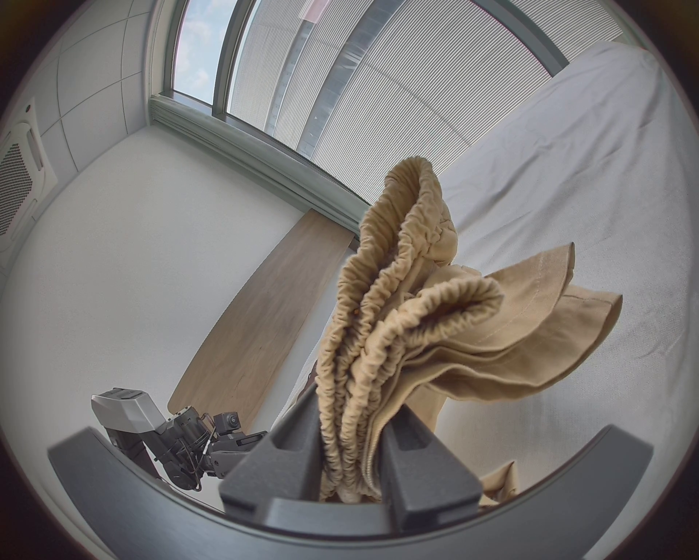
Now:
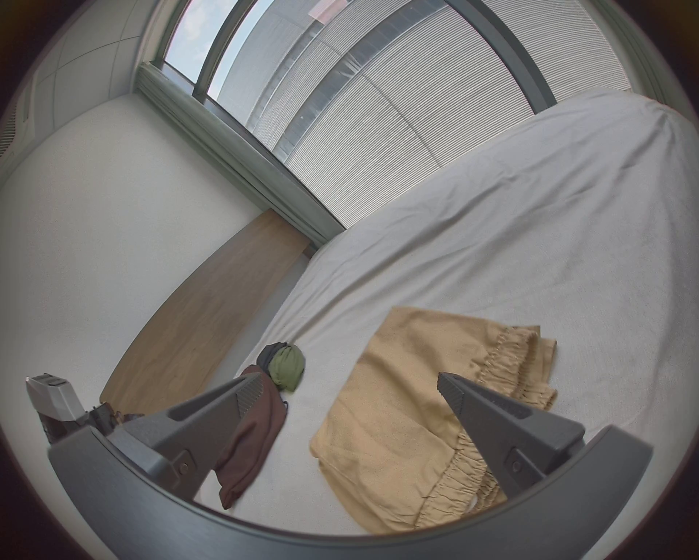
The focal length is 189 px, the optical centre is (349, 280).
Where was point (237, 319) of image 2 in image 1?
[298, 316]
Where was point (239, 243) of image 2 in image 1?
[288, 245]
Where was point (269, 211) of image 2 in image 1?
[311, 211]
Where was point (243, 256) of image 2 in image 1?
[295, 257]
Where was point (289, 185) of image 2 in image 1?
[327, 183]
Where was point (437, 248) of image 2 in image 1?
[494, 221]
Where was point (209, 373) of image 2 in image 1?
[276, 369]
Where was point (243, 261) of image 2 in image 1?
[295, 261]
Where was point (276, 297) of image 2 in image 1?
[331, 291]
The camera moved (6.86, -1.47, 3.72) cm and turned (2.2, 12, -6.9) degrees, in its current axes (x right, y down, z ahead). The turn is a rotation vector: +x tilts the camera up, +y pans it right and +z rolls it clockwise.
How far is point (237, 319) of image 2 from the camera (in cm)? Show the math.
Same point in image 1: (298, 316)
Lens distortion: too large to triangulate
Depth by eye ≈ 87.6 cm
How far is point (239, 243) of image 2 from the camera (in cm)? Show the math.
Same point in image 1: (288, 245)
Lens distortion: too large to triangulate
Depth by eye ≈ 102.0 cm
